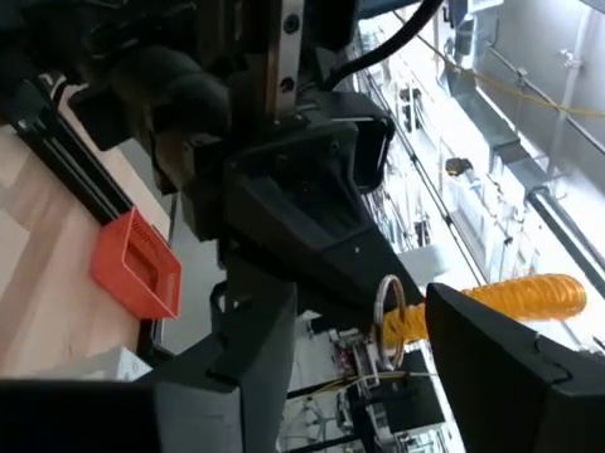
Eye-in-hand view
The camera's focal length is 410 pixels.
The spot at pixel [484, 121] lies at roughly 3.984 meters from the camera.
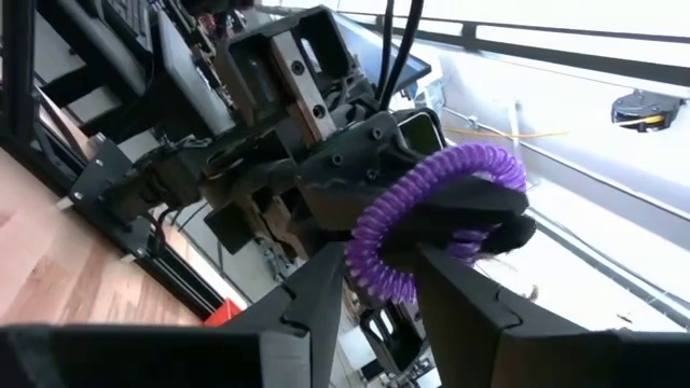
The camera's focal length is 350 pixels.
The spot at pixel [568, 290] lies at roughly 3.311 meters from the camera.
